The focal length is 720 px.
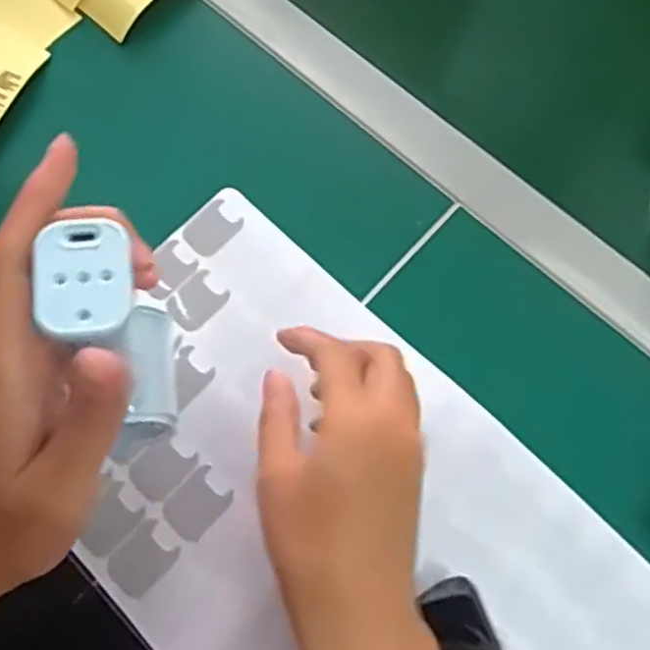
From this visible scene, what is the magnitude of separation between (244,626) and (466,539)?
0.386ft

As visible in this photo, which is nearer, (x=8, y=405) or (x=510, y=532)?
(x=8, y=405)

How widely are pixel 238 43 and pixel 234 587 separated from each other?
1.157 feet

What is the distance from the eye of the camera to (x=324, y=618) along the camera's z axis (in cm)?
28.6

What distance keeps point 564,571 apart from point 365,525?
0.15 meters

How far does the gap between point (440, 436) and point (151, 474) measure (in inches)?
6.03

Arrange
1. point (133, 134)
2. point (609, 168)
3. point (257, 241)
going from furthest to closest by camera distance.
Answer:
1. point (609, 168)
2. point (133, 134)
3. point (257, 241)

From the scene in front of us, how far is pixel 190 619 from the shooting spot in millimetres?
364

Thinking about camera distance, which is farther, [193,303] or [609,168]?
[609,168]

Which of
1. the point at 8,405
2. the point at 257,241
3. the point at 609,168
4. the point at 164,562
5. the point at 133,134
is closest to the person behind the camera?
the point at 8,405

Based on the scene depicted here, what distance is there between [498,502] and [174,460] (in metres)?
0.17

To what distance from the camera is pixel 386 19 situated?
795 millimetres

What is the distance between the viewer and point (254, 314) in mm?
411

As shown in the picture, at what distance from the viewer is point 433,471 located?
392mm

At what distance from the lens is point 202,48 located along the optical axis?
1.601ft

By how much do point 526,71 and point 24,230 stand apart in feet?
2.23

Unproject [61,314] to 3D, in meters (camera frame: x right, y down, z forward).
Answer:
(-0.081, -0.004, 0.218)

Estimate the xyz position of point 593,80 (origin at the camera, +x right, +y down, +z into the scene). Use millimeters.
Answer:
(281, -259, 742)

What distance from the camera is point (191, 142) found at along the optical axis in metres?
0.51

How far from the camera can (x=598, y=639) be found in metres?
0.38

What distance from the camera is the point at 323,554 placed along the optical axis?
28.9 centimetres

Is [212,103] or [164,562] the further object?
[212,103]

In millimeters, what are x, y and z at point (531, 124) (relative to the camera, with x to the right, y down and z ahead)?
(229, -226, 791)
